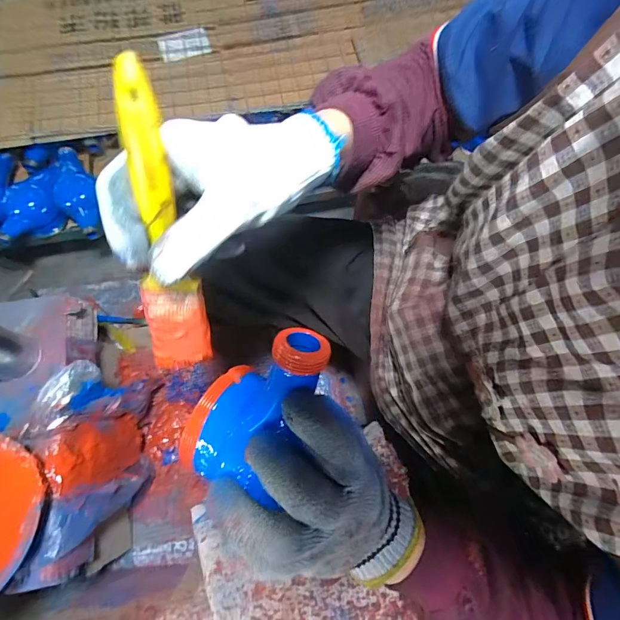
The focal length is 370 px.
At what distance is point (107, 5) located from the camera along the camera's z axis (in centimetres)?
80.7

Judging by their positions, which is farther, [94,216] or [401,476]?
[94,216]

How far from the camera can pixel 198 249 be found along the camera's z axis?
0.202m

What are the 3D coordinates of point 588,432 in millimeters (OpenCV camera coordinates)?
(165, 72, 221)

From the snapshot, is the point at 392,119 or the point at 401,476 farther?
the point at 401,476

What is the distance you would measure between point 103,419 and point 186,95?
643 millimetres

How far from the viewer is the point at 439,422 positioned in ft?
1.267

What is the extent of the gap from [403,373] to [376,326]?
72 mm

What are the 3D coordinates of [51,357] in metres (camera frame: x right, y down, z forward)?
(-0.374, 0.069, 0.540)

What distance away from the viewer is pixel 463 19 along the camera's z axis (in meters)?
0.296

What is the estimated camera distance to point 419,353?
15.74 inches

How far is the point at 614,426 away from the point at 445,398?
0.603 feet

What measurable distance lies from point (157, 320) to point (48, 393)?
386 millimetres

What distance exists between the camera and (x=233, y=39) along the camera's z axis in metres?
0.825

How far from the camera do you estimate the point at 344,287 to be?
19.07 inches

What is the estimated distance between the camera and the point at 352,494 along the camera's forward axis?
0.697 feet

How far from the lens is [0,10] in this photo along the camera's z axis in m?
0.796

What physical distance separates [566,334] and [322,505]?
0.180 metres

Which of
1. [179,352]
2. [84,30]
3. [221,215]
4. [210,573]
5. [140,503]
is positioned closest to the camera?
[221,215]

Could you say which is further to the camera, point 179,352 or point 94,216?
point 94,216

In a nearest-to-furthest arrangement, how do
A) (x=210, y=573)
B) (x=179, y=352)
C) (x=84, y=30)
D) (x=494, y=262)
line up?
(x=179, y=352), (x=494, y=262), (x=210, y=573), (x=84, y=30)

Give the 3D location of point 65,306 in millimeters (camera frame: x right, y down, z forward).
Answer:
(-364, -6, 555)

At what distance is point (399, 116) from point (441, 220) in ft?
0.618
